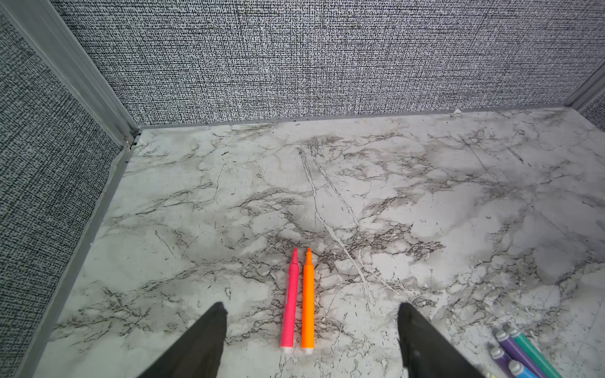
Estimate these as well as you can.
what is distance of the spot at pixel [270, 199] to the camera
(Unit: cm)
37.7 cm
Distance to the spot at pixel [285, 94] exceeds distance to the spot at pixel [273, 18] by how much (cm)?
10.4 cm
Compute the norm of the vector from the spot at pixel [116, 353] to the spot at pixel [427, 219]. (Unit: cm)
47.3 cm
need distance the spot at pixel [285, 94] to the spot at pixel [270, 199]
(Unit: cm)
25.7 cm
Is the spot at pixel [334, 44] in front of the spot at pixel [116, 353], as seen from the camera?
nope
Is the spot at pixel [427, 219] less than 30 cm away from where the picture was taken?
nope
